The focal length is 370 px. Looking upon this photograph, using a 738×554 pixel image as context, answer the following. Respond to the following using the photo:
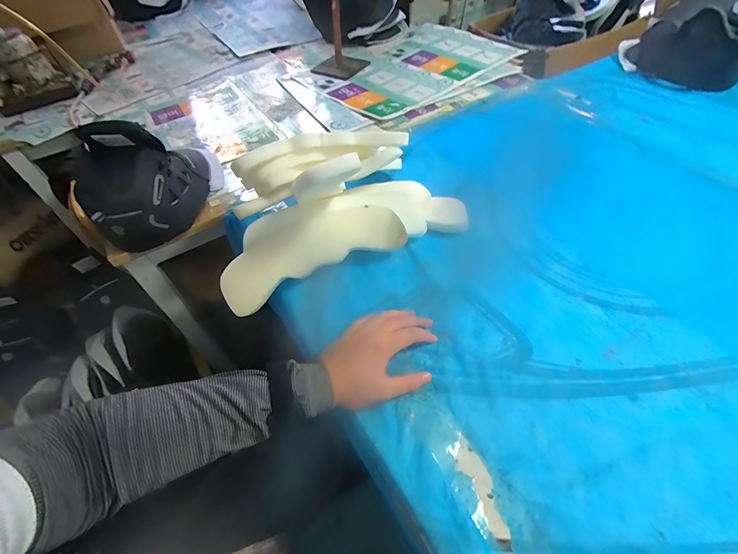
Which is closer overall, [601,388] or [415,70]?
[601,388]

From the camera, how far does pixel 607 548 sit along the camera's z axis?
1.057 ft

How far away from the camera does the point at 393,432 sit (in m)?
0.396

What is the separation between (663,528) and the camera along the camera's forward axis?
0.329 meters

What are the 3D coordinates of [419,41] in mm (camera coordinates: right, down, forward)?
(156, -735, 1144)

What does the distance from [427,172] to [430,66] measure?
0.519 metres

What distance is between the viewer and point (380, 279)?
0.535 meters

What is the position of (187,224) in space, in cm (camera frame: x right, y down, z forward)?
(-30.9, -9.0, 62.6)

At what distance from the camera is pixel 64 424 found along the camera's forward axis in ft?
1.003

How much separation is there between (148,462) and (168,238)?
0.389 metres

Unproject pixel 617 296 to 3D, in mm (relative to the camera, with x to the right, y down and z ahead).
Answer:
(334, 26, 492)

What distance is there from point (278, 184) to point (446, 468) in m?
0.413

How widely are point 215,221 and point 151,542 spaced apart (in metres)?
0.467

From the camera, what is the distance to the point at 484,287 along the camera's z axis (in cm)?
51.3

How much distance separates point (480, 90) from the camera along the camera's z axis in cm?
90.3

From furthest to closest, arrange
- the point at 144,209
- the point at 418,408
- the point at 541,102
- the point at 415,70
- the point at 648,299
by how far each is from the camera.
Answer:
the point at 415,70, the point at 541,102, the point at 144,209, the point at 648,299, the point at 418,408

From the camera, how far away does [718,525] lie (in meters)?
0.328

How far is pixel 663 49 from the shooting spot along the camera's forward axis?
85.8cm

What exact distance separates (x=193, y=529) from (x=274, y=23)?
1.513 metres

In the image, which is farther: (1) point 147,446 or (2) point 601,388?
(2) point 601,388

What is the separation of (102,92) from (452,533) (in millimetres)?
1187

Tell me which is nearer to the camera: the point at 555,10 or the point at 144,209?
the point at 144,209

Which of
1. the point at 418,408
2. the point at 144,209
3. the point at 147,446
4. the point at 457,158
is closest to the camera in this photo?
the point at 147,446
